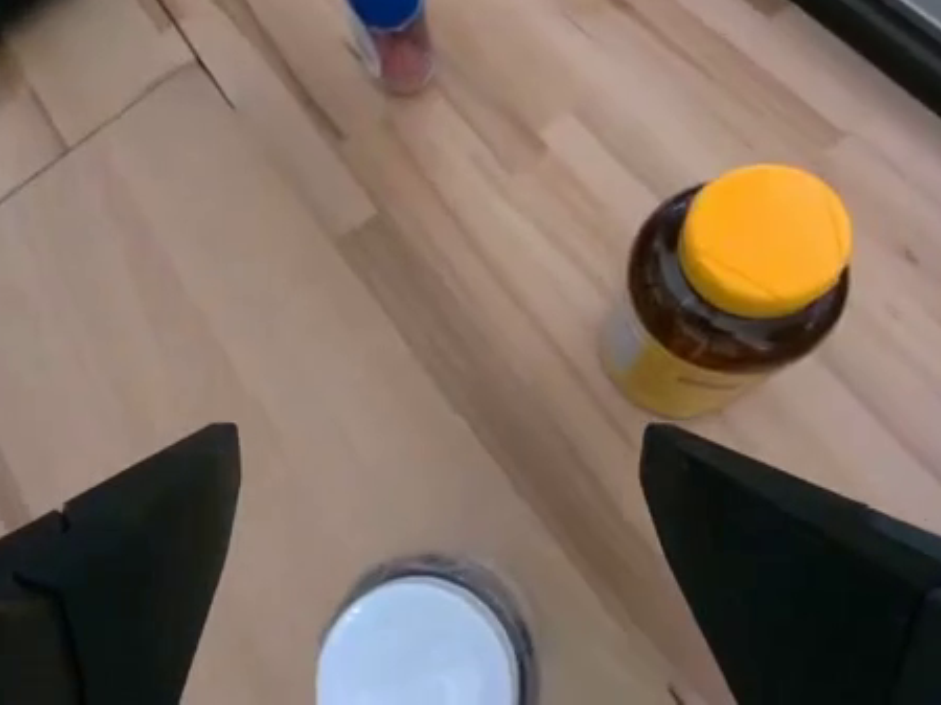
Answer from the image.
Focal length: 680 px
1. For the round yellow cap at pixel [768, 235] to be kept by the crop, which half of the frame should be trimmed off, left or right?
left
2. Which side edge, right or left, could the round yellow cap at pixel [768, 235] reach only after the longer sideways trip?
left
